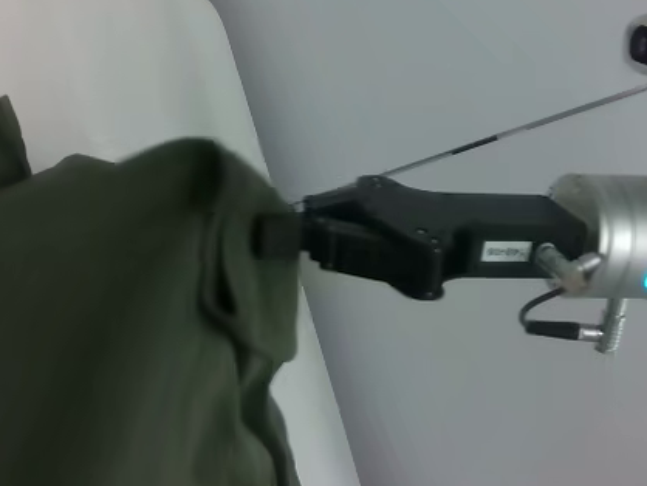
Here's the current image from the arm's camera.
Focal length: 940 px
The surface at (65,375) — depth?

about 0.358 m

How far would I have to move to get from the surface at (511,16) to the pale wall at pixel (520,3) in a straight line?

about 0.012 m

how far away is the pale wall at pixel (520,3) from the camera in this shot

about 0.807 m

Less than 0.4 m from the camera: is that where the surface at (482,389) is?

nope

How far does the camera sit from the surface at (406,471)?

about 0.850 m

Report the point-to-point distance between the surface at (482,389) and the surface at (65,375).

about 0.534 m

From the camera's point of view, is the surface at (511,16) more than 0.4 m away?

yep

